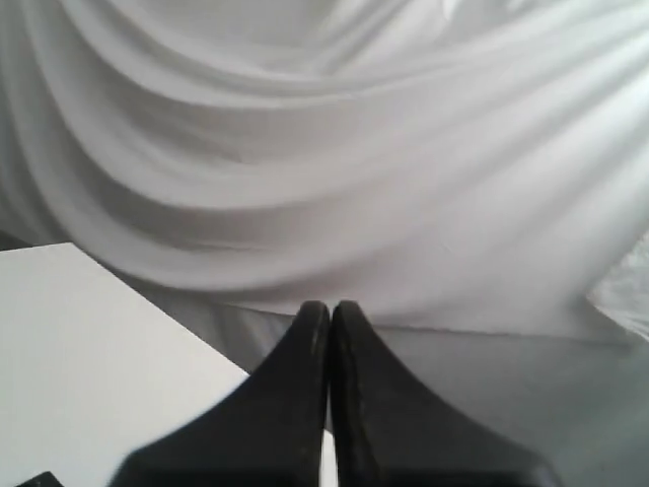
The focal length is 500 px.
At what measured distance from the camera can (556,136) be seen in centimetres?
102.5

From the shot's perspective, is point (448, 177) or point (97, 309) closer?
point (97, 309)

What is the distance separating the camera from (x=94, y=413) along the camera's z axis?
2.355ft

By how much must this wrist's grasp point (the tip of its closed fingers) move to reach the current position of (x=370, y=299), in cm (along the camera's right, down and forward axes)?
(11.7, 16.6, 116.3)

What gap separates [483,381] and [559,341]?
0.198 metres

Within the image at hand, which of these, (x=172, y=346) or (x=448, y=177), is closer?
(x=172, y=346)

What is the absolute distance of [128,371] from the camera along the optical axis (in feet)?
2.670

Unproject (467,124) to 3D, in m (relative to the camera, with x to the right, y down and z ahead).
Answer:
(0.317, -0.216, 1.106)

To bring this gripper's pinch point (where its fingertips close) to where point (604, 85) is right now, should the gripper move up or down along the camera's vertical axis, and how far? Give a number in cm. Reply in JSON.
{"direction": "up", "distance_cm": 29.7}

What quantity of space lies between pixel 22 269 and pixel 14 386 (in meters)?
0.366

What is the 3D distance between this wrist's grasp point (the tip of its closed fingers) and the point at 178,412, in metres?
0.722

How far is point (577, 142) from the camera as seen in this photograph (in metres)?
1.006

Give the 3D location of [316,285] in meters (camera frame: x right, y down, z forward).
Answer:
(-0.020, 0.173, 1.361)

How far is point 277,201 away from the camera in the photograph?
1374 mm

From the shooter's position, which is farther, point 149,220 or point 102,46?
point 149,220

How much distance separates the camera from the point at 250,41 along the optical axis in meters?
1.303

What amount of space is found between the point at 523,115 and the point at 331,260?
58.3 cm

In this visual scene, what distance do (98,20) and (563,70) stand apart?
1179mm

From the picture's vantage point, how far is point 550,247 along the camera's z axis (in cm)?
105.5

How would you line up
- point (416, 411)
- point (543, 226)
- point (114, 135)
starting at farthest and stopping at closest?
point (114, 135) → point (543, 226) → point (416, 411)

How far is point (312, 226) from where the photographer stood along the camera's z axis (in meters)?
1.338

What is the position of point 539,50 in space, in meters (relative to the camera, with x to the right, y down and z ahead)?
(0.438, -0.349, 1.024)

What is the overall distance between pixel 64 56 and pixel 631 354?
1.638 m

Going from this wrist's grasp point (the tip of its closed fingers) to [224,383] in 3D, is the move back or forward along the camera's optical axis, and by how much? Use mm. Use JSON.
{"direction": "forward", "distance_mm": 728}

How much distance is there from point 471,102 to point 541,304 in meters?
0.461

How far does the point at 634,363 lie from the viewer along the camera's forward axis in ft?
3.304

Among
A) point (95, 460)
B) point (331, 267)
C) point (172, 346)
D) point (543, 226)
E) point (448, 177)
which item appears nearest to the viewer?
point (95, 460)
